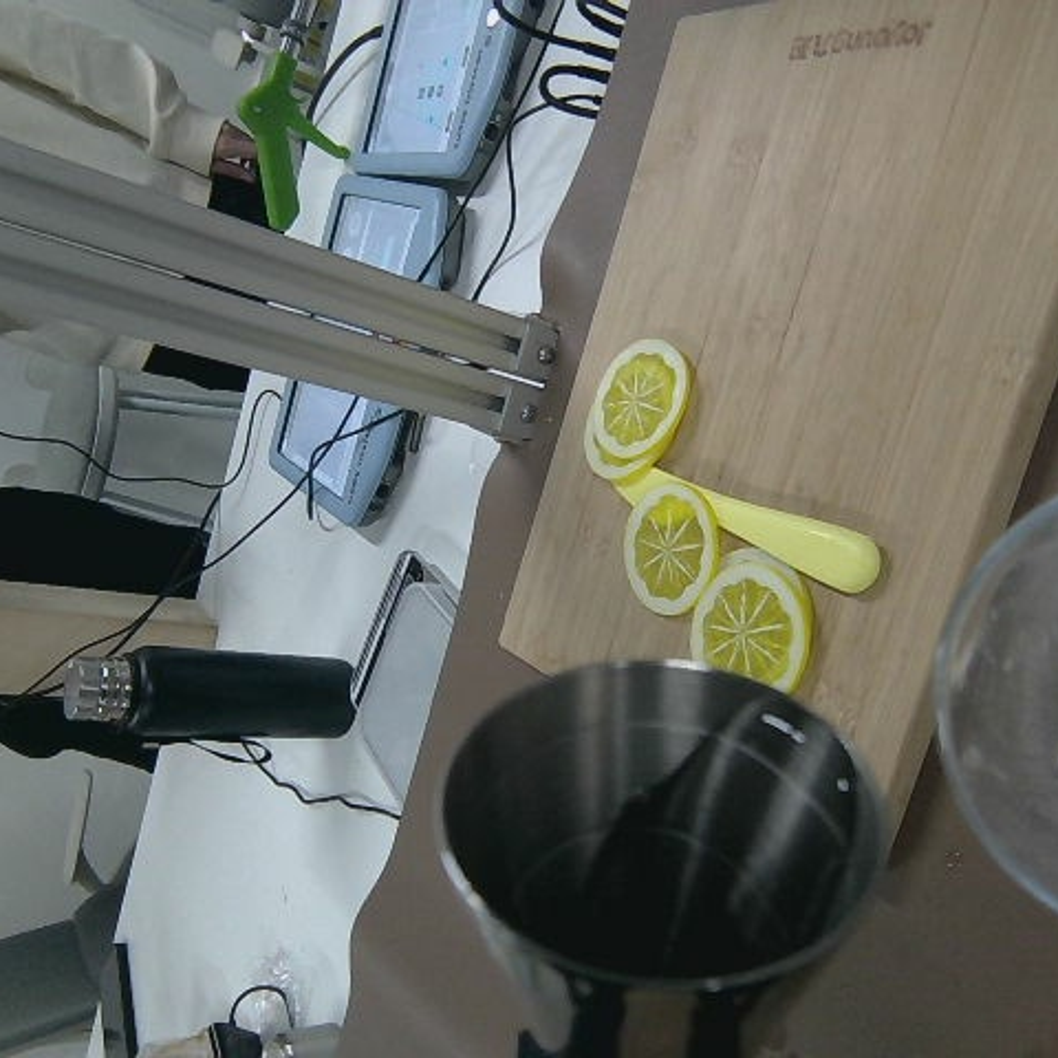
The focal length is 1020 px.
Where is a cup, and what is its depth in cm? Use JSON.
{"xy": [662, 836], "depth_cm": 18.4}
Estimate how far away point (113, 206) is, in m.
0.42
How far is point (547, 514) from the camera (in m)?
0.53
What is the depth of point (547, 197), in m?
0.76
